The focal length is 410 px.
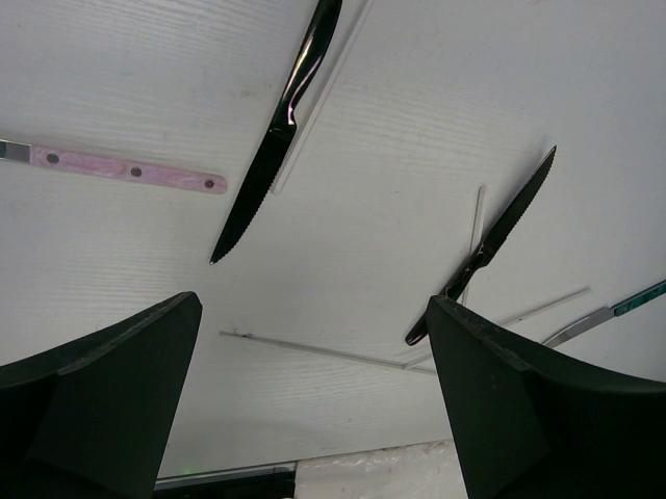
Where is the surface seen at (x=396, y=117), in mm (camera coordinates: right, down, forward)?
(52, -105, 310)

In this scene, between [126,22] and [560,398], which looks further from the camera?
[126,22]

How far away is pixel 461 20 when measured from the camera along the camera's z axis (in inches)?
11.84

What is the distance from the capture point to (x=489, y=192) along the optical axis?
1.177ft

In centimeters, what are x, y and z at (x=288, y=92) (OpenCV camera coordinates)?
(-2.8, -11.2, 27.8)

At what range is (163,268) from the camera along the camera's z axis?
0.293 m

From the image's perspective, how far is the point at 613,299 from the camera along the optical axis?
1.502 ft

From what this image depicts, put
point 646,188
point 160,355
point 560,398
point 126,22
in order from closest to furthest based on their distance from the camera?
point 560,398 → point 160,355 → point 126,22 → point 646,188

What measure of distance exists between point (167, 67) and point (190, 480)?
341 mm

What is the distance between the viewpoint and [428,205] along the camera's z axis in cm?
34.3

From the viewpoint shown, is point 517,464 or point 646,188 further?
point 646,188

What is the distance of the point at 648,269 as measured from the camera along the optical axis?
460 mm

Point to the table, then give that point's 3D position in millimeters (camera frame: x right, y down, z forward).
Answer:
(437, 103), at (85, -119, 316)

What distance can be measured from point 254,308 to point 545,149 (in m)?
0.291

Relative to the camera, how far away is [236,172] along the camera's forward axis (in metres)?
0.287

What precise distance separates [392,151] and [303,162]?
2.86 inches

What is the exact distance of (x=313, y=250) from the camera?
32.4 cm

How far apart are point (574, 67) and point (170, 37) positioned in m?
0.324
